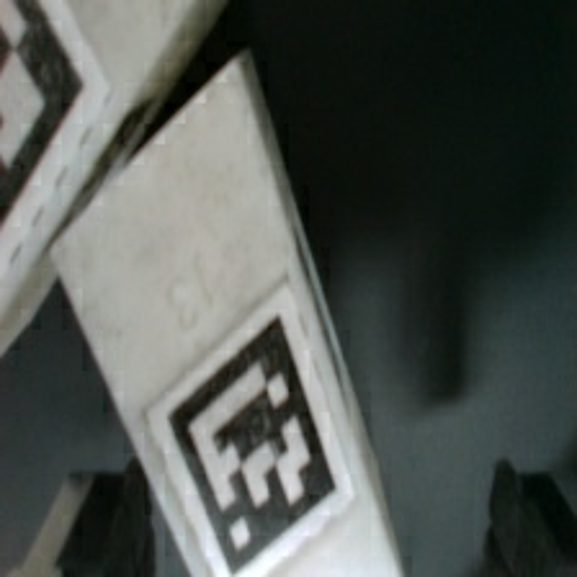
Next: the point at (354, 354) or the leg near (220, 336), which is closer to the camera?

The leg near (220, 336).

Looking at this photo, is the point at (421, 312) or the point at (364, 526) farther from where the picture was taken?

The point at (421, 312).

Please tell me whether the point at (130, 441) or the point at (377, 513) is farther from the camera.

The point at (130, 441).

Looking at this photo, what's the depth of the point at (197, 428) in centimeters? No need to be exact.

About 6cm.

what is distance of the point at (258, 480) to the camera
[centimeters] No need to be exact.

About 7cm.

